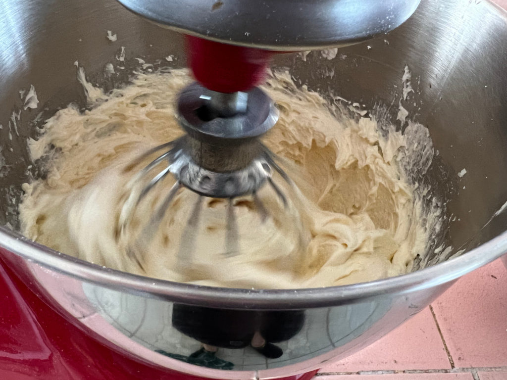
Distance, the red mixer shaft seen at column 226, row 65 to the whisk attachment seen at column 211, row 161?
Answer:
67 mm
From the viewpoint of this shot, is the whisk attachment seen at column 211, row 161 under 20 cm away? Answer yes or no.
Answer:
no
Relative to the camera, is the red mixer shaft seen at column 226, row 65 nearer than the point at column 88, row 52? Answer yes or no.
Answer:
yes
